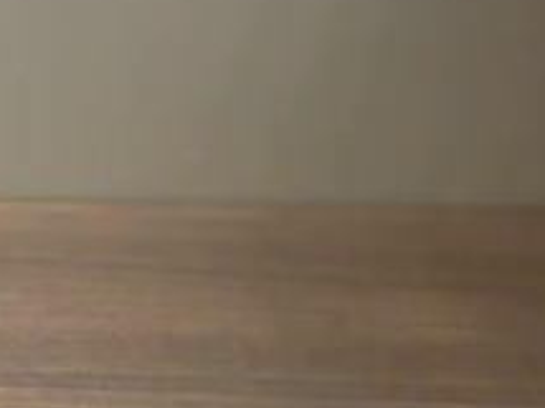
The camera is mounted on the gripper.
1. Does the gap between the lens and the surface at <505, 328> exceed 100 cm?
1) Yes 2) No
2) No
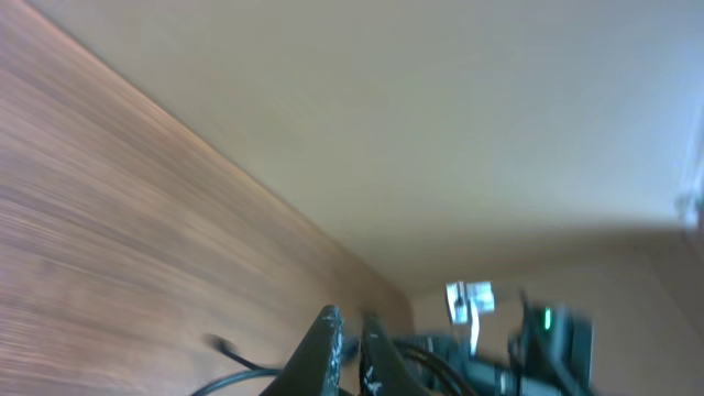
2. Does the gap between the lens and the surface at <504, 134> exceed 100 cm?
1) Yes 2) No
2) No
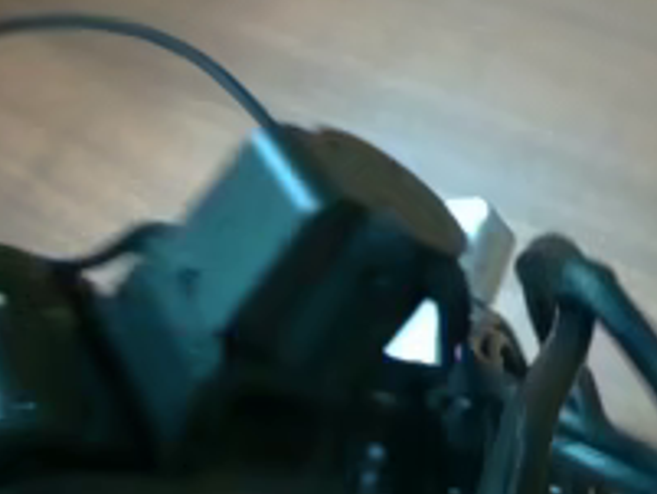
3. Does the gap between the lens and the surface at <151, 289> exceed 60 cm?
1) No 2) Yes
1) No
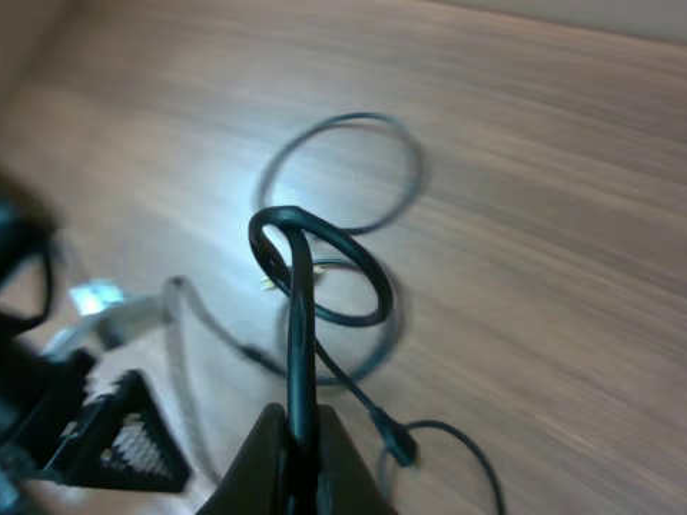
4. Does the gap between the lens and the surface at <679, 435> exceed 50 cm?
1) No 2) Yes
1) No
